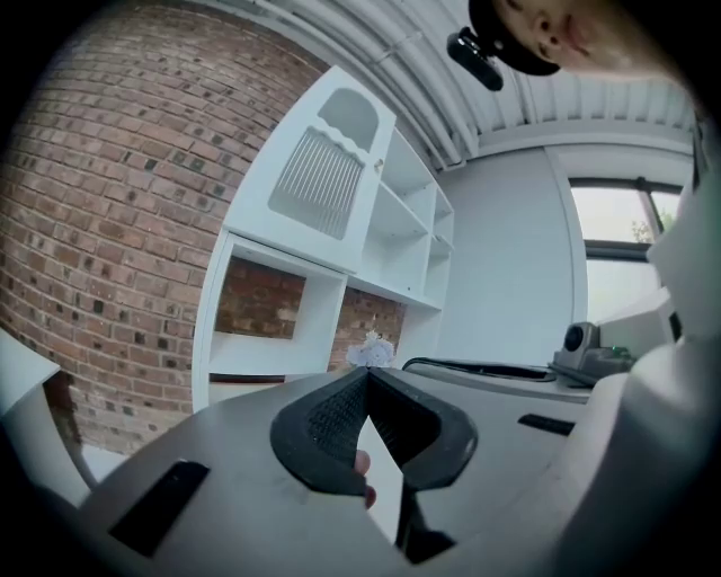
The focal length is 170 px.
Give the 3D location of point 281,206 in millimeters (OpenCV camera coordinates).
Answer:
(-161, -155, 294)

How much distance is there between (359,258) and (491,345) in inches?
39.98

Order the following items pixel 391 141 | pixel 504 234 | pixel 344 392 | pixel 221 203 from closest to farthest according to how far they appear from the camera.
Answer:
pixel 344 392 → pixel 221 203 → pixel 391 141 → pixel 504 234

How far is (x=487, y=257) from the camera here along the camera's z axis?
3.340 ft

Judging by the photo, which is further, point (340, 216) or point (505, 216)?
point (505, 216)

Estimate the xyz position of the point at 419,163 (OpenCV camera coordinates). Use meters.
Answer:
(0.263, -0.583, 0.684)

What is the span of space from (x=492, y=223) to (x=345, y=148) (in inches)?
46.85

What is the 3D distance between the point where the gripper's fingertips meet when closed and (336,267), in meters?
0.31

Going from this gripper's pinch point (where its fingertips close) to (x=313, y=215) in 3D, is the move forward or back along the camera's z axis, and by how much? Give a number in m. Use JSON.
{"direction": "forward", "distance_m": 0.233}

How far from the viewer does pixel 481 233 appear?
1073 millimetres

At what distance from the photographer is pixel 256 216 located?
0.26 metres

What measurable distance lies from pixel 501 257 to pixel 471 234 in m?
0.29

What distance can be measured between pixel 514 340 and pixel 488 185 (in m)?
1.20

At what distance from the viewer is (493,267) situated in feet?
3.19

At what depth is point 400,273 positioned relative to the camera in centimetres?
79.6

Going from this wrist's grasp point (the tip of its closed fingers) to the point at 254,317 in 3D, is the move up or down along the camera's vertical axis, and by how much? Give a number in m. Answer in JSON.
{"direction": "down", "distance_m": 0.055}

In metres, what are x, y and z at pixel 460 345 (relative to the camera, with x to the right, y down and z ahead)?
(0.634, 0.390, 1.006)

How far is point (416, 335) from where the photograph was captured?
978mm

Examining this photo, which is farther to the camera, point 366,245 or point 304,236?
point 366,245

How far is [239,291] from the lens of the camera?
499 mm

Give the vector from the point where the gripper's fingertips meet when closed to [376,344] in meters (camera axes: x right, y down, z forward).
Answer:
(0.022, 0.085, 0.285)

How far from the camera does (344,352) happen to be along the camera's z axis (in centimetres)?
82.8

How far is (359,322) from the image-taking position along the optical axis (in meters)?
0.89

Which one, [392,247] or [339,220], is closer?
[339,220]

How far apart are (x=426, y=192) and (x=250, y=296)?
0.94 metres

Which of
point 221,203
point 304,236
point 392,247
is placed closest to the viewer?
point 304,236

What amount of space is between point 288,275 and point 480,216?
1362 millimetres
